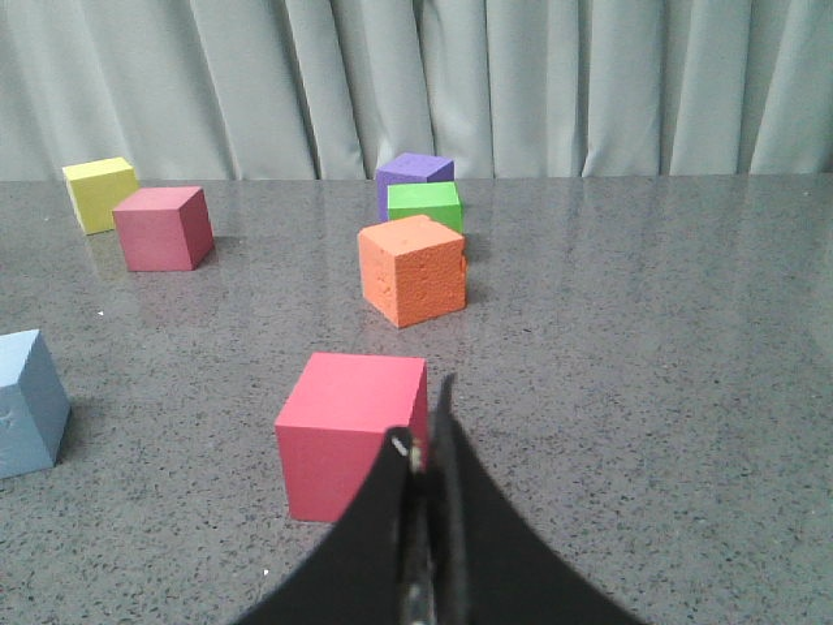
From where this photo was taken, how far away is the purple cube @ column 409, row 168 (centimeters)? Reply in plain English.
=> Maybe 63.5cm.
Can you tell how far the red cube @ column 163, row 224 is from the camera (centimeters)? Reply in plain English.
=> About 56.6cm.
Looking at the picture, what's the actual width of the red cube @ column 163, row 224 (centimeters)? Reply in plain English.
=> Roughly 8.1cm.
